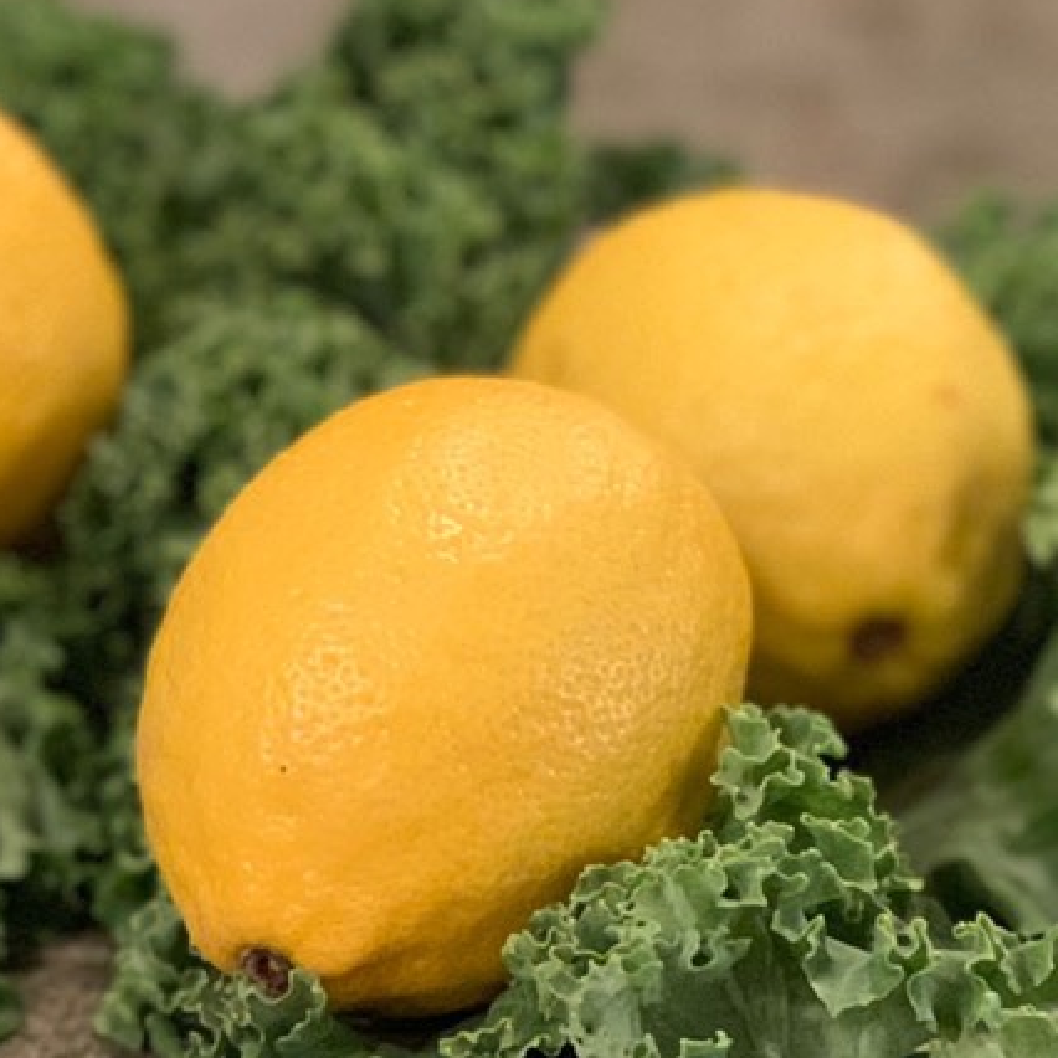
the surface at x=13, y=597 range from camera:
62.8 centimetres
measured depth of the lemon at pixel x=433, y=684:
57.3 centimetres
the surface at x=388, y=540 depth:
57.8 centimetres
